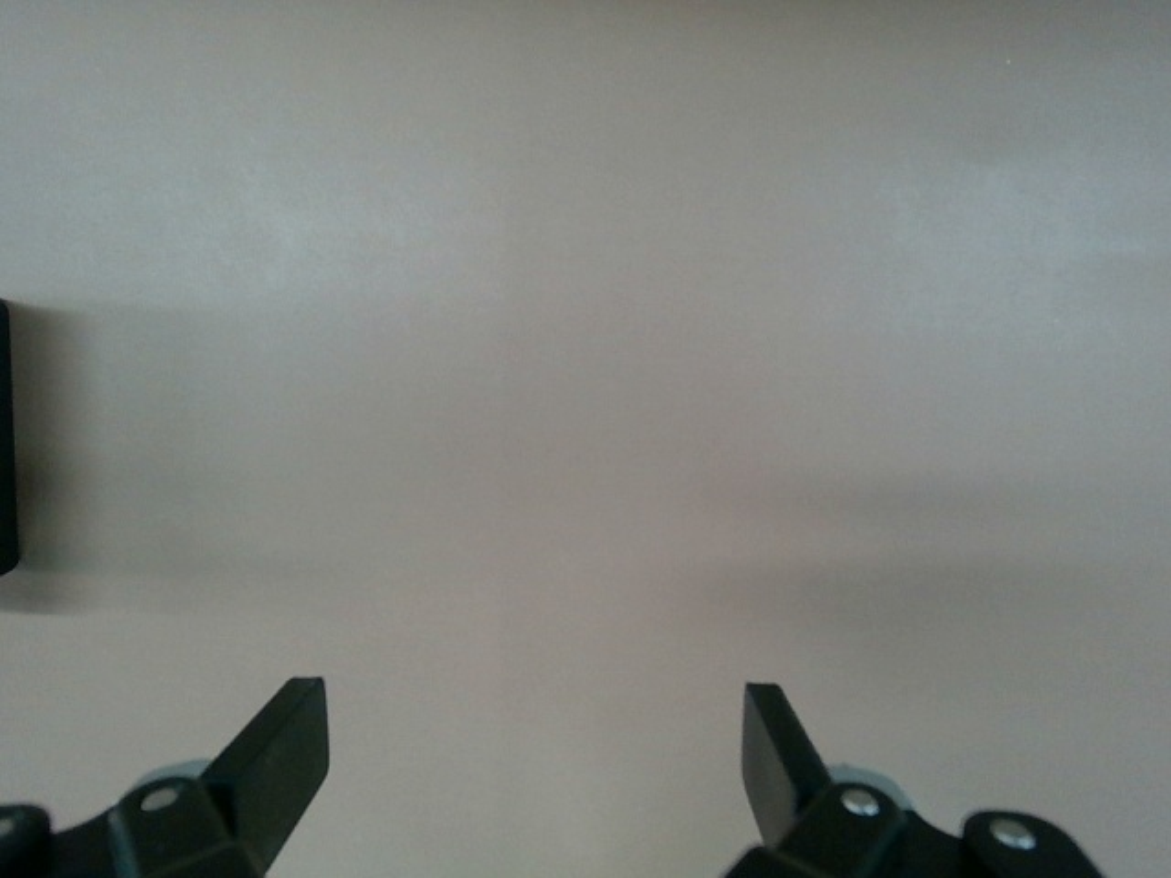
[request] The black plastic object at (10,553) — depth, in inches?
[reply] ~22.2 inches.
